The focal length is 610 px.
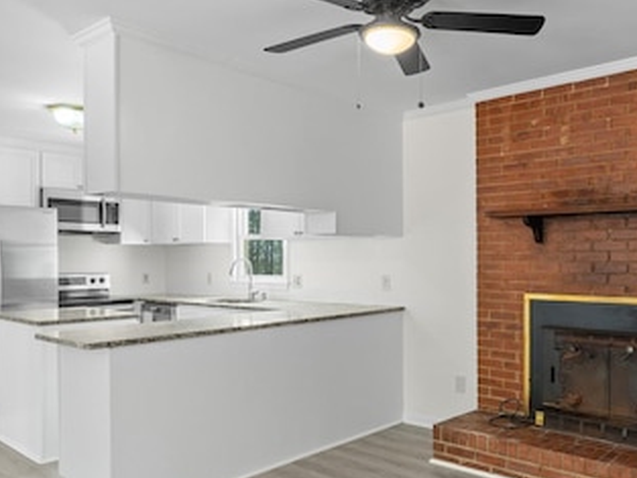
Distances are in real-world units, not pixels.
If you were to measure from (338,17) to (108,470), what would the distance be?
8.18ft

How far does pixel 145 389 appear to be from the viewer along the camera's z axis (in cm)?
330

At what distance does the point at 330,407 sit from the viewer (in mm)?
4281

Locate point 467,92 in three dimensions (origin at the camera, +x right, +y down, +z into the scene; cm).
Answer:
(106, -103, 424)

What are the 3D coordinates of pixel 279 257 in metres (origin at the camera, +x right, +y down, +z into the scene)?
(-0.33, 0.18, 5.91)

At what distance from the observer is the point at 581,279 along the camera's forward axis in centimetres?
367

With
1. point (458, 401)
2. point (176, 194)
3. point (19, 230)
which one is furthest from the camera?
point (19, 230)

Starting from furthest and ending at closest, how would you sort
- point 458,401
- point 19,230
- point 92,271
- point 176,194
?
point 92,271, point 19,230, point 458,401, point 176,194

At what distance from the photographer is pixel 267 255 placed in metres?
6.07

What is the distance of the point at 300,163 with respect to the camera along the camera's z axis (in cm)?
417

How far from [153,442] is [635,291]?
111 inches

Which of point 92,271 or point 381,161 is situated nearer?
point 381,161

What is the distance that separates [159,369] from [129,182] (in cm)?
99

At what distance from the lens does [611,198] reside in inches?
140

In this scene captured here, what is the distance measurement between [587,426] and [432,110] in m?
2.52

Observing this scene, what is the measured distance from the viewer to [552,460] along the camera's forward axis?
3.22 meters

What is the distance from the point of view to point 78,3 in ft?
9.81

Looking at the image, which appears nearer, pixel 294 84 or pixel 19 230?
pixel 294 84

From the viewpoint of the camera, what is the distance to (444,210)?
4.58 metres

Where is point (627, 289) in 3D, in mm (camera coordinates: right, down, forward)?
(1850, 303, 3440)

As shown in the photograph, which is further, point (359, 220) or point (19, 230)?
point (19, 230)

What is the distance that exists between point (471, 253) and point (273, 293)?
2181 mm

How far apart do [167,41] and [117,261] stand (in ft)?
14.4
